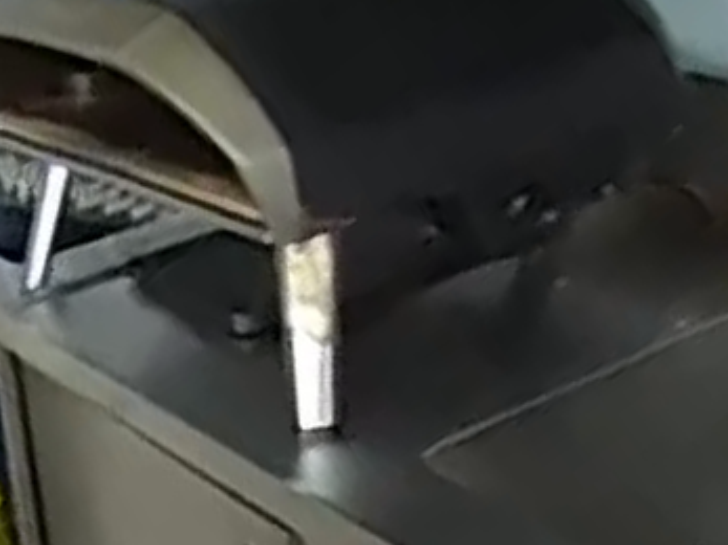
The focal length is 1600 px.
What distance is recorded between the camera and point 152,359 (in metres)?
1.64

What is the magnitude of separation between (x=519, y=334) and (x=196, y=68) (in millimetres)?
635

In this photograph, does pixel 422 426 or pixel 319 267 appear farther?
pixel 422 426

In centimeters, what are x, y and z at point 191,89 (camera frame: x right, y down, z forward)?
(-13.6, -14.6, 126.3)

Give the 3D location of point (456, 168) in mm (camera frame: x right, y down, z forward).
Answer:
(99, -112, 1743)

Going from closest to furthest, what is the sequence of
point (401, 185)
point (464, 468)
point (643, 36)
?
point (464, 468) → point (643, 36) → point (401, 185)

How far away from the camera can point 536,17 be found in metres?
1.63

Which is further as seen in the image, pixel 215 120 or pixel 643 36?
pixel 643 36

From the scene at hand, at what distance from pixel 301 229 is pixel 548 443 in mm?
743

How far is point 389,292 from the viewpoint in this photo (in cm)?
179.6

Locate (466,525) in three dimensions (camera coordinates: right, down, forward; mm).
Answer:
(76, 188, 1199)

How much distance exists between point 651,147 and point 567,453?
426mm

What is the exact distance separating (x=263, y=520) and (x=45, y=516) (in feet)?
2.02

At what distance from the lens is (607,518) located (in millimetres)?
1901

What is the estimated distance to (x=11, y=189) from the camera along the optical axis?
2046 mm

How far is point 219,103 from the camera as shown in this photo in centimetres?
126.1

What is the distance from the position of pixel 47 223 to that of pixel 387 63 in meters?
0.42

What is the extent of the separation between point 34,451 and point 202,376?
35.1 centimetres

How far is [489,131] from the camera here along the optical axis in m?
1.72

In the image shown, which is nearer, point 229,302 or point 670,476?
point 229,302

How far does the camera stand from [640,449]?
1862 millimetres

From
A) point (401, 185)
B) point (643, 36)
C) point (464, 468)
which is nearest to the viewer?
point (464, 468)

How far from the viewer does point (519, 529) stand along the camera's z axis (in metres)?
1.19
